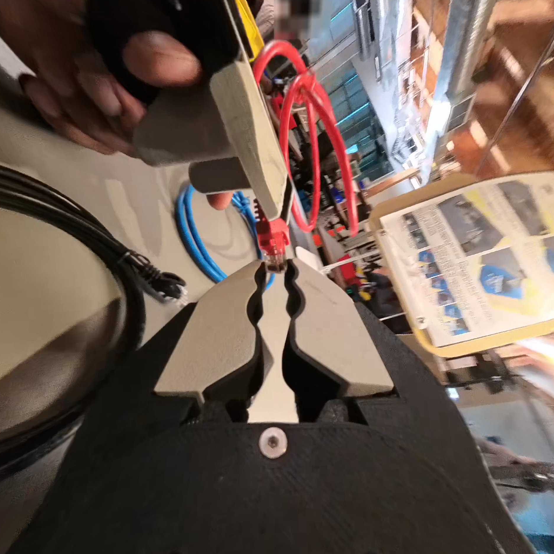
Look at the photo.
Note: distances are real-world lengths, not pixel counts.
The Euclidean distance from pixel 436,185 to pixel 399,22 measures six hundred thirty-four centimetres.
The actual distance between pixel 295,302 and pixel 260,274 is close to three centimetres.
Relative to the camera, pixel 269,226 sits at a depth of eleven centimetres.
